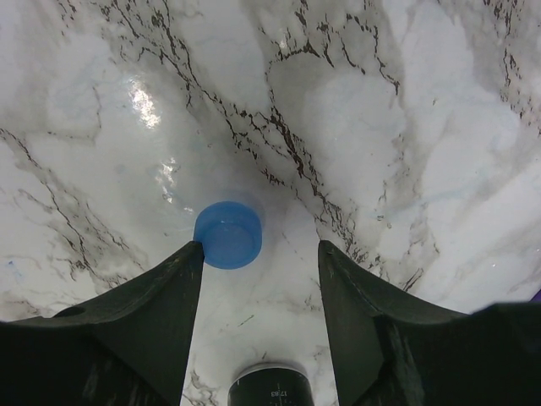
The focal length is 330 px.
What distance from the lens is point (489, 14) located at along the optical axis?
124mm

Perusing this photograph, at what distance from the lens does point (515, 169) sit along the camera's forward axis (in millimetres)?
160

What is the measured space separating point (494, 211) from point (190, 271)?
0.157 metres

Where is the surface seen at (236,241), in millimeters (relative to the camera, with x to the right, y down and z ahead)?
(-17, 17, 152)

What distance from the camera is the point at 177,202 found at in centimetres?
15.4

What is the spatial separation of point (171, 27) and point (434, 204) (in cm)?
14.2

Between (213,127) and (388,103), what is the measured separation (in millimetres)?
74

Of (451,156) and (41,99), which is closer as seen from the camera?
(41,99)

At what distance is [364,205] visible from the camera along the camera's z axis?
16.4 cm

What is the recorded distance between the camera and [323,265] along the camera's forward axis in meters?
0.128

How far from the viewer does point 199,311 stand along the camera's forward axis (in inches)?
7.58

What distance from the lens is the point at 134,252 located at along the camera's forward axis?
16.7cm

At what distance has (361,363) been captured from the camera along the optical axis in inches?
2.96

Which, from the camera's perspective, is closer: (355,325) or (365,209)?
(355,325)

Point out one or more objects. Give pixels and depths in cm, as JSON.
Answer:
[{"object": "cap", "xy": [228, 234], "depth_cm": 15.0}]

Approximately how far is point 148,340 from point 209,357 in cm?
14.7

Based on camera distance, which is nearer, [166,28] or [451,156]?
[166,28]

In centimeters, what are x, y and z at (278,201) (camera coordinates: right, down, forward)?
(0.3, -0.1, 15.8)
